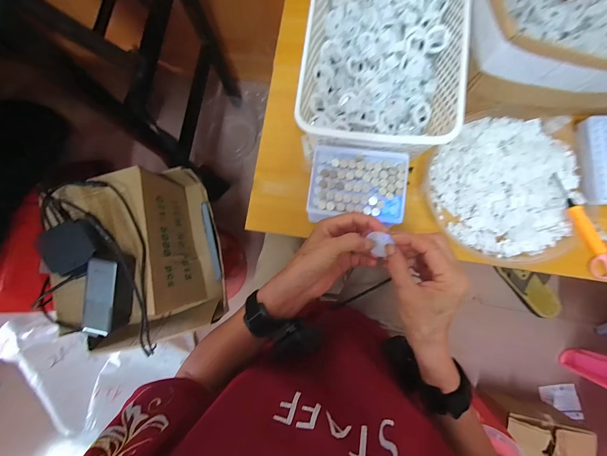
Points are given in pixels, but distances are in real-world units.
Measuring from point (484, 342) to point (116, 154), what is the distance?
142.8 centimetres

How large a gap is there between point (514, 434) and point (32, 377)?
1.19 metres

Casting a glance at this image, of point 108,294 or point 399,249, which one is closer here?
point 399,249

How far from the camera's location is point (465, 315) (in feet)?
2.87

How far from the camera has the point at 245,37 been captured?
0.93 metres

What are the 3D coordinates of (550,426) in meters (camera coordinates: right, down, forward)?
(0.601, 0.482, 0.675)

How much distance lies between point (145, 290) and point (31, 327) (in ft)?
1.92

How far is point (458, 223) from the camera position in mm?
430

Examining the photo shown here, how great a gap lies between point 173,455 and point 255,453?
5.8 cm

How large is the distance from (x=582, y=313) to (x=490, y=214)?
30.81 inches

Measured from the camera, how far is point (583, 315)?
2.819 ft

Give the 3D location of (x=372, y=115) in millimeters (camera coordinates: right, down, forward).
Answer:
(101, -165, 400)

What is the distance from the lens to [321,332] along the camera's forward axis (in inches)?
14.09

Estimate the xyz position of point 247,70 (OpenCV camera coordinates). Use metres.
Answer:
(-0.210, -0.584, 0.998)

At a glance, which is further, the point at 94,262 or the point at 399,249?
the point at 94,262

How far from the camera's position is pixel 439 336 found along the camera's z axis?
0.27m

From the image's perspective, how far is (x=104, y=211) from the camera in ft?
1.65

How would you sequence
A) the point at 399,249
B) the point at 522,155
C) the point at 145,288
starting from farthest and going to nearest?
1. the point at 145,288
2. the point at 522,155
3. the point at 399,249

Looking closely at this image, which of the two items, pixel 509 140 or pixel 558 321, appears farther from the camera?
pixel 558 321

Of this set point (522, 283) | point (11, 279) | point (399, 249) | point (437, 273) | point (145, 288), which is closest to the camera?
point (437, 273)

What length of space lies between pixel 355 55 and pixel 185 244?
0.47 metres

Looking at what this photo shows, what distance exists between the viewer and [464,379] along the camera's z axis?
29.4cm

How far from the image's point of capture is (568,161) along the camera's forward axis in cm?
41.0
